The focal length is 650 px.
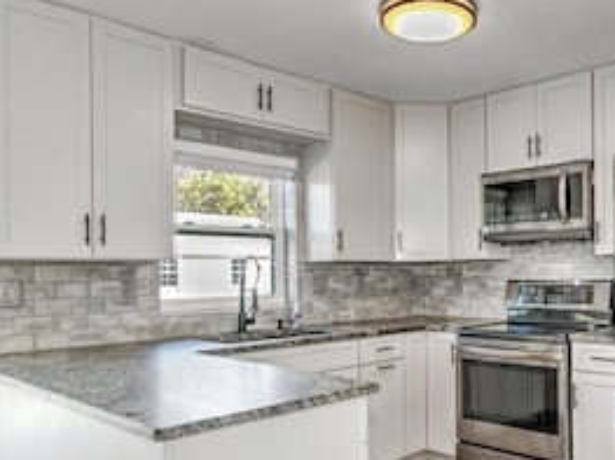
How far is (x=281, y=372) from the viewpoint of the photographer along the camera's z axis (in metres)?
2.22

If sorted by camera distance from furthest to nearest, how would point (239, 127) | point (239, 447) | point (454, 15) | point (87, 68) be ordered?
point (239, 127) > point (87, 68) > point (454, 15) > point (239, 447)

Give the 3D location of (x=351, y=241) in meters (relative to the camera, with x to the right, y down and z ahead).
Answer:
(0.30, 0.08, 4.04)

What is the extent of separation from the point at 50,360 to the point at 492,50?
7.98 ft

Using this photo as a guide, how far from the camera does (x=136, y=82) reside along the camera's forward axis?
330 centimetres

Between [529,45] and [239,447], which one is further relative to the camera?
[529,45]

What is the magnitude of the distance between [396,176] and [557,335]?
1594mm

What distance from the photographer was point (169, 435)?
1527 millimetres

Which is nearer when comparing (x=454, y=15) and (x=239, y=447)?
(x=239, y=447)

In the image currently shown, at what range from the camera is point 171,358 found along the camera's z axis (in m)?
2.77

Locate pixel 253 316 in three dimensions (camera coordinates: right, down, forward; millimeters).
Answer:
(-267, 507, 3899)

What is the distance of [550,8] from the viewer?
8.85 ft

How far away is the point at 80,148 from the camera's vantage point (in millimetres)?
3124

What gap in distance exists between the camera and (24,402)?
2.38 metres

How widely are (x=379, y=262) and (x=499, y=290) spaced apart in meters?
0.84

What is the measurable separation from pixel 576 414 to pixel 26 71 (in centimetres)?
289

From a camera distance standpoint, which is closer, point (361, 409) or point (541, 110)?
point (361, 409)

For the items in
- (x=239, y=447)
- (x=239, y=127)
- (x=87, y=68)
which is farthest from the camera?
(x=239, y=127)

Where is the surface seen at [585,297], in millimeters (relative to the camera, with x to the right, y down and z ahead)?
(1625, 394, 3530)

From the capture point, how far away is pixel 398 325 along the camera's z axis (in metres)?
3.96

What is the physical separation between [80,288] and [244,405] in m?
1.88

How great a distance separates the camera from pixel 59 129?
3.07m

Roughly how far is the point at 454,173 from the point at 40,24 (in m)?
2.36
